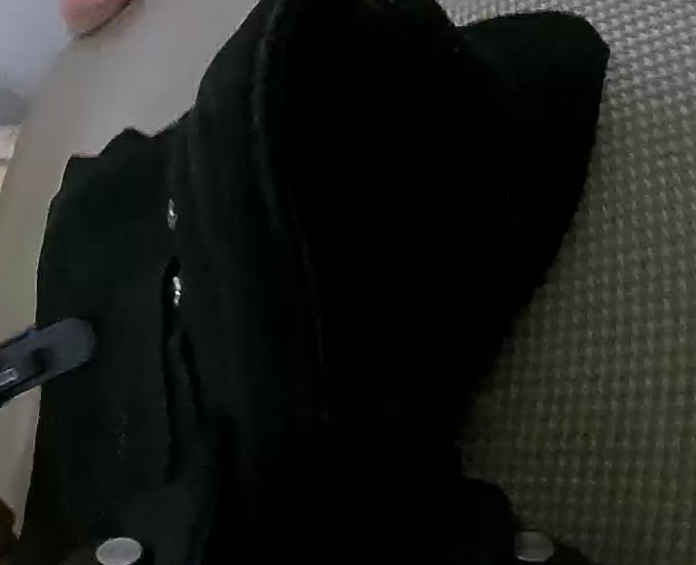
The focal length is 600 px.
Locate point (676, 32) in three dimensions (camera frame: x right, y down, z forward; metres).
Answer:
(0.076, -0.057, 0.115)

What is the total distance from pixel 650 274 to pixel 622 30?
0.06 m

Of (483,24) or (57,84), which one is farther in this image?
(57,84)

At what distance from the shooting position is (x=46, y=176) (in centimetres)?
56.3

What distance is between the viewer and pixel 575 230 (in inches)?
4.84

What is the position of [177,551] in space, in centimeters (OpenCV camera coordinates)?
(-2.5, 4.0, 8.1)

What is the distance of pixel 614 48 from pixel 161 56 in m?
0.32

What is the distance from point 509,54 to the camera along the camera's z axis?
0.454ft

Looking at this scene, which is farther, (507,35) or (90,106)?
(90,106)

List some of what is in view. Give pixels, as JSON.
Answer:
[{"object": "pants", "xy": [322, 254]}]

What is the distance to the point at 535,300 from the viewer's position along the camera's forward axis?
0.414ft

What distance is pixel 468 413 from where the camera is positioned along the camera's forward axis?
13.2 cm

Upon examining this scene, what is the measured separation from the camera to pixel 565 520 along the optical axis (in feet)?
0.36

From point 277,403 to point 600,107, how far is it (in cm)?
9.5

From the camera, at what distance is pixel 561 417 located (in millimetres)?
116

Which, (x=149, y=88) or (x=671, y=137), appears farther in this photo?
(x=149, y=88)

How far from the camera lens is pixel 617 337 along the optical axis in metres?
0.11

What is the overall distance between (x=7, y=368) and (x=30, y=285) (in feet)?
1.04
